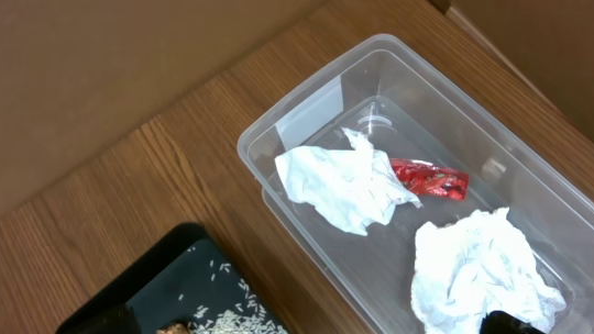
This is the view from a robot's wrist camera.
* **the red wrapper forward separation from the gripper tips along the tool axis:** 27.4 centimeters
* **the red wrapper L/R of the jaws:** Right
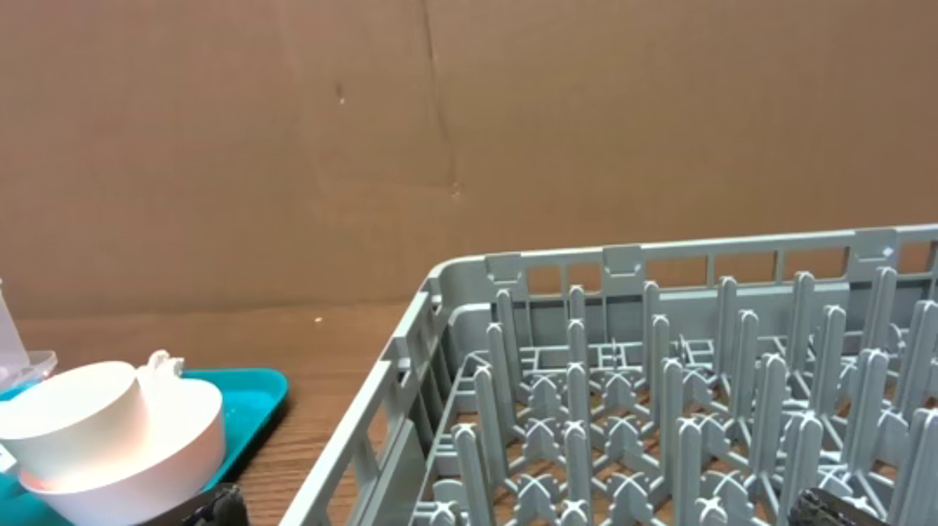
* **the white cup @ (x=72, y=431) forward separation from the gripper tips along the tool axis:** 18.8 centimeters
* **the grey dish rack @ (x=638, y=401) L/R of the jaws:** Right
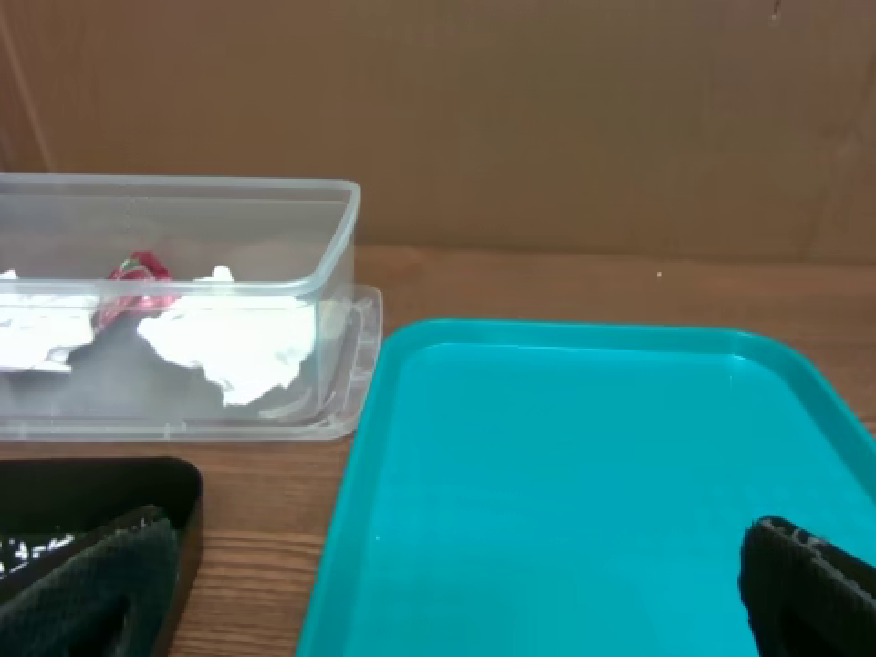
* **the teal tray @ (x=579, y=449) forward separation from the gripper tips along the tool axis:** 21.9 centimeters
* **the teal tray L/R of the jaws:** Right
